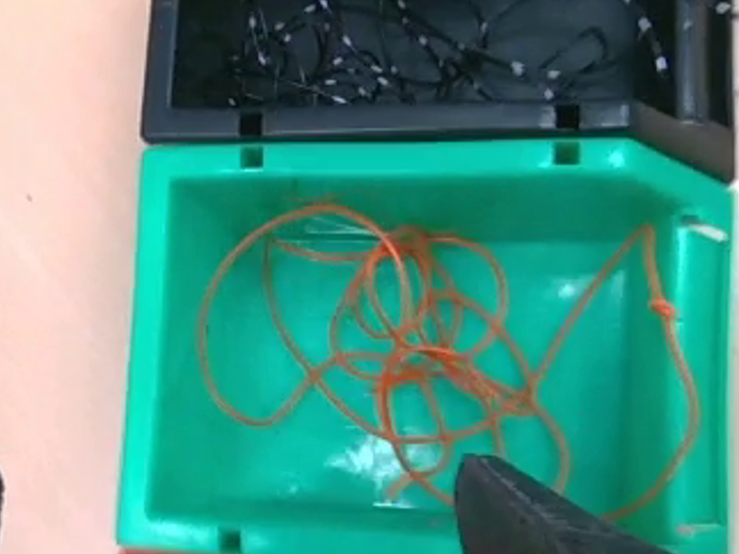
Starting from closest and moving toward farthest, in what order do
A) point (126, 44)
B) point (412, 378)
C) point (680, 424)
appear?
point (680, 424) < point (412, 378) < point (126, 44)

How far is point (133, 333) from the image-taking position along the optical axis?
265 millimetres

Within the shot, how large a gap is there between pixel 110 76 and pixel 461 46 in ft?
0.457

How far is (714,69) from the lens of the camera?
0.987ft

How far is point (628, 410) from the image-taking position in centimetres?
31.4

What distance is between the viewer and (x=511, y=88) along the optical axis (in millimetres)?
344

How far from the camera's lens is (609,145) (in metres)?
0.261

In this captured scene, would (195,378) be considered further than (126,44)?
No

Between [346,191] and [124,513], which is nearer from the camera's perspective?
[124,513]

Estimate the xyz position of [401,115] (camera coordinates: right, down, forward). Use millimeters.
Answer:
(8, -46, 266)

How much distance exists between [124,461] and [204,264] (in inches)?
2.83

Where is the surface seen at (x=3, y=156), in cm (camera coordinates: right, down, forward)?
(-15.2, -5.0, 36.3)

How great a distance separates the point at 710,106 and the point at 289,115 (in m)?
0.132

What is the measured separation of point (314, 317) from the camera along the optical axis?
33.2 centimetres

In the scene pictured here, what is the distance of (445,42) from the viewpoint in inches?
13.73

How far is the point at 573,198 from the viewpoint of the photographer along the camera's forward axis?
11.03 inches

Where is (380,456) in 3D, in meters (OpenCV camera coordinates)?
(0.004, 0.065, 0.323)

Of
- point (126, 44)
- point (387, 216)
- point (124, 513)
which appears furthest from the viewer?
point (126, 44)

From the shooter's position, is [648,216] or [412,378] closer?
[648,216]

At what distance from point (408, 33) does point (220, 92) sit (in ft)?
0.256

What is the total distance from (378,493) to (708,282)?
12.9cm

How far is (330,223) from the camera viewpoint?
311 mm

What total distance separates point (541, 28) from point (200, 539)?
8.72 inches
